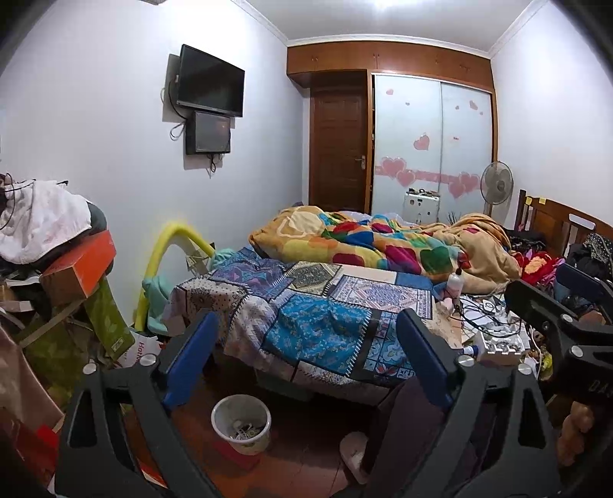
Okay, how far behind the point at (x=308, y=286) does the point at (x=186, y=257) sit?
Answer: 0.65 m
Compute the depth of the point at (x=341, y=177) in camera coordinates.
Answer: 3.19 m
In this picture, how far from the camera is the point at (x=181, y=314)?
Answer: 0.73 m
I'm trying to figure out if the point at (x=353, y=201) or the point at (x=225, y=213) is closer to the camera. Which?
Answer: the point at (x=225, y=213)
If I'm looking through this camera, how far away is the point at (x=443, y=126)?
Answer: 2.03 m
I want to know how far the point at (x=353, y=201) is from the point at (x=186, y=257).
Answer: 2.42 m
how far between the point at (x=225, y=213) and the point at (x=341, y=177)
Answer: 1.93 m
